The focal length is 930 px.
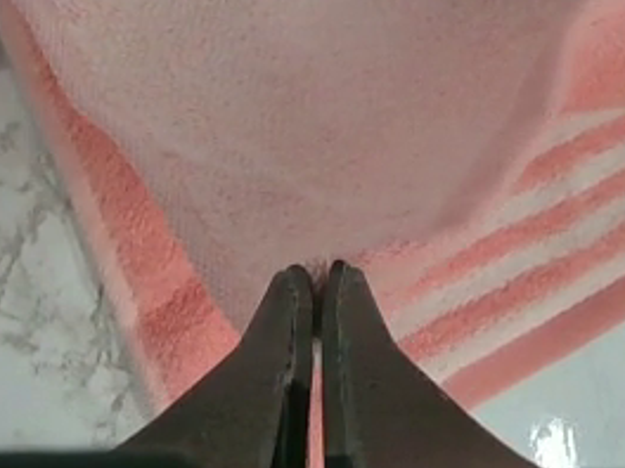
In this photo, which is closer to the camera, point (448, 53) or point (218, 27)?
point (218, 27)

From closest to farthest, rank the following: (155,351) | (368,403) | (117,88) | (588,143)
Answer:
(368,403) < (117,88) < (155,351) < (588,143)

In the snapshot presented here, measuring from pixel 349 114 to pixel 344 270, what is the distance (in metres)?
0.104

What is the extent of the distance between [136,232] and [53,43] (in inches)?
2.05

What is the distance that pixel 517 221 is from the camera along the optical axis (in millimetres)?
292

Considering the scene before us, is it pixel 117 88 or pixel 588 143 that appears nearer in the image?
pixel 117 88

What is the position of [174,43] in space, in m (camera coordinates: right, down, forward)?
(-0.034, -0.047, 0.226)

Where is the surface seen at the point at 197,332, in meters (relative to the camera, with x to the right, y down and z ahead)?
(-0.031, 0.026, 0.250)

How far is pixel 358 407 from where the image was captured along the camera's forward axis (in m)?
0.092

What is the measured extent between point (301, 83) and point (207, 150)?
31 mm

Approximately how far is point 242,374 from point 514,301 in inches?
8.26

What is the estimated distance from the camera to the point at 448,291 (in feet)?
0.937

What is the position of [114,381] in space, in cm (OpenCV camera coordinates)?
(-5.2, 3.9, 24.7)

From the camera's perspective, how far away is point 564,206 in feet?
0.988

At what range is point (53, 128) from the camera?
0.741 ft

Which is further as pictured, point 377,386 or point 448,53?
point 448,53

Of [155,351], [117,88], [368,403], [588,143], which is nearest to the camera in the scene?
[368,403]

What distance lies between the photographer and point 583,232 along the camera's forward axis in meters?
0.307

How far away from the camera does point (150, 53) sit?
0.224 metres

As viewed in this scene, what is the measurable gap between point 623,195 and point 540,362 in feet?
0.209

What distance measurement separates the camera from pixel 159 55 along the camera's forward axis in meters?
0.225

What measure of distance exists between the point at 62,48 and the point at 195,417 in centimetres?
14.8

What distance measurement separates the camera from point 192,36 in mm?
227
